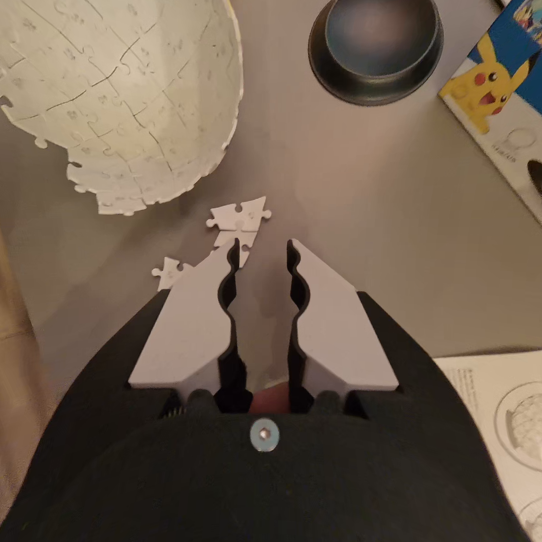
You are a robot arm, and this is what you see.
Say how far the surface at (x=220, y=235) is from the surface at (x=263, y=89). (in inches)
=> 4.4 inches
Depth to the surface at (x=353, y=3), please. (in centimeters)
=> 16.4 centimeters
